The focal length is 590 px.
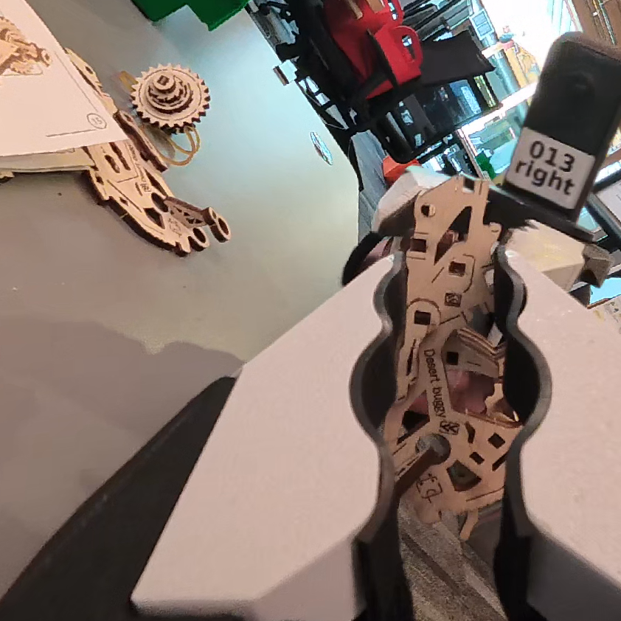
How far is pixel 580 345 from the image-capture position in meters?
0.092

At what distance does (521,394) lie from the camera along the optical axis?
0.099 meters

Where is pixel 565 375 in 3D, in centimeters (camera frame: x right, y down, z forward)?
(4.0, 1.0, 8.7)

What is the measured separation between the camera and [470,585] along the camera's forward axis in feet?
6.998

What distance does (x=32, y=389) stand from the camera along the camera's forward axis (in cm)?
18.2

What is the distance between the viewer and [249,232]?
0.353 m

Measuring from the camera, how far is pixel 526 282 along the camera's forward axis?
4.36 inches

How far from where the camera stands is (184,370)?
0.239 metres

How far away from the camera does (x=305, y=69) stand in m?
2.543

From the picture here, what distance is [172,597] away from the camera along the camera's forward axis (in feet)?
0.224

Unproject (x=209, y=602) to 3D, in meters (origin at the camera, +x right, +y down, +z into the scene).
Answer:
(-0.010, 0.031, 0.067)
